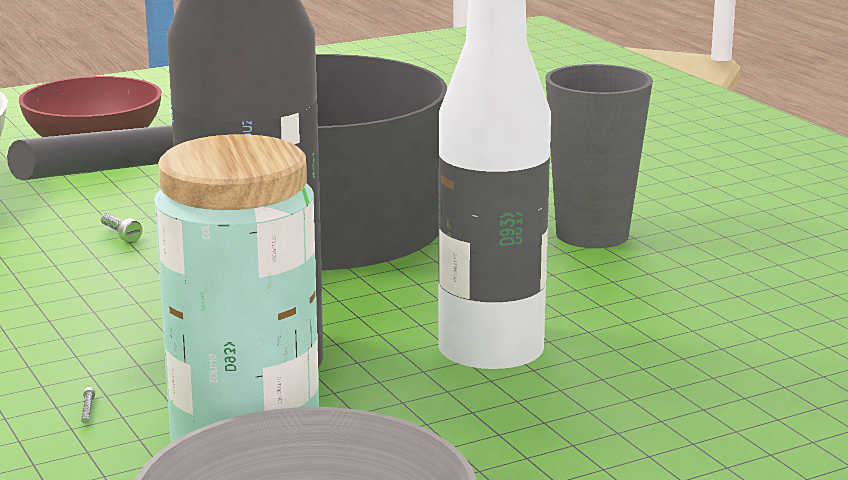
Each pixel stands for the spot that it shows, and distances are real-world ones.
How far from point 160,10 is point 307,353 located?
2.064 metres

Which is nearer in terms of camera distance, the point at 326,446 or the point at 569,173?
the point at 326,446

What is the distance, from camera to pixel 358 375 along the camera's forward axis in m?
0.879

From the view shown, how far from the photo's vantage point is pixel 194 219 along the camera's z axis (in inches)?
28.75

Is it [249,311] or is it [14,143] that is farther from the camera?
[14,143]

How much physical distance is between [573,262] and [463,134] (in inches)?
8.35

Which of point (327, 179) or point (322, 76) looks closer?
point (327, 179)

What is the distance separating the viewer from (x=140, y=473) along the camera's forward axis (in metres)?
0.707

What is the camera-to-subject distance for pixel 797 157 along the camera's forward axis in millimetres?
1220

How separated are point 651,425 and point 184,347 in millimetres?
243

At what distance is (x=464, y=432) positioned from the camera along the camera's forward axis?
819mm

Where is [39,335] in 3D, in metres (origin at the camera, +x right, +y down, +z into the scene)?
(-0.221, 0.055, 0.926)

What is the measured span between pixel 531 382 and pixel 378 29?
3432 millimetres

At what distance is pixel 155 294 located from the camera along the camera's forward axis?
0.981 m

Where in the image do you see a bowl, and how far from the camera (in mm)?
(90,102), 1286 mm

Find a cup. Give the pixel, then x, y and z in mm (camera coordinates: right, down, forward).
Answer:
(596,150), at (109, -57, 1018)

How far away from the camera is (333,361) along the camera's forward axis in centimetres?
89.5

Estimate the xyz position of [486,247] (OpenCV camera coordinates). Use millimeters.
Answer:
(33, 4, 860)

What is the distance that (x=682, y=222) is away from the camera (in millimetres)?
1093
